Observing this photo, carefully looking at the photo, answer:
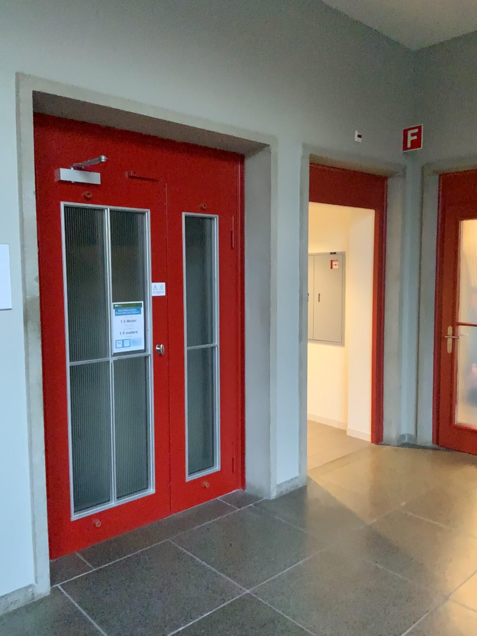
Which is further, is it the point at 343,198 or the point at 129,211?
the point at 343,198

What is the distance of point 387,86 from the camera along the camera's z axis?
4.43 m

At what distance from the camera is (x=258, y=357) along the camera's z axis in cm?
370

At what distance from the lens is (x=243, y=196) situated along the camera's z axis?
142 inches

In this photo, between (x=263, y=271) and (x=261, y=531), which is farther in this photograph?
(x=263, y=271)

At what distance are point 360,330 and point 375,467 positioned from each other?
1271mm

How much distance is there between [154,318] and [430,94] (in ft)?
10.4

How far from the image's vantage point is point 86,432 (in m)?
3.07

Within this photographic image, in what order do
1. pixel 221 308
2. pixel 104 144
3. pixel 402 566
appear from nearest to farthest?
pixel 402 566, pixel 104 144, pixel 221 308

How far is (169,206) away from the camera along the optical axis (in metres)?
3.29

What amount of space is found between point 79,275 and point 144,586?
1.65 metres

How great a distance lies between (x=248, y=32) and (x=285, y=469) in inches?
115

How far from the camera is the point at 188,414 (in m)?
3.53

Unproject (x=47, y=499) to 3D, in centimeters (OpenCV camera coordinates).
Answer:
(-101, 100, 282)

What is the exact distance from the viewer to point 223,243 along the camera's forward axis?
3.61 metres

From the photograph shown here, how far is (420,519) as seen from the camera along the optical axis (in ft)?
10.8

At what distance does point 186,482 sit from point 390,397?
2.11 meters

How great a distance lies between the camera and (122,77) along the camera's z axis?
273cm

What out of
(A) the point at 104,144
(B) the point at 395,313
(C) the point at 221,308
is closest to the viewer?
(A) the point at 104,144

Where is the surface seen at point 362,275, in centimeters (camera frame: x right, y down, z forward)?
(114, -32, 481)

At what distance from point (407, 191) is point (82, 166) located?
286 cm

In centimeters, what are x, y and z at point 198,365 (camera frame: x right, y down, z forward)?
(-26, 37, 359)

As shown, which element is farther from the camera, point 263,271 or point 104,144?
point 263,271
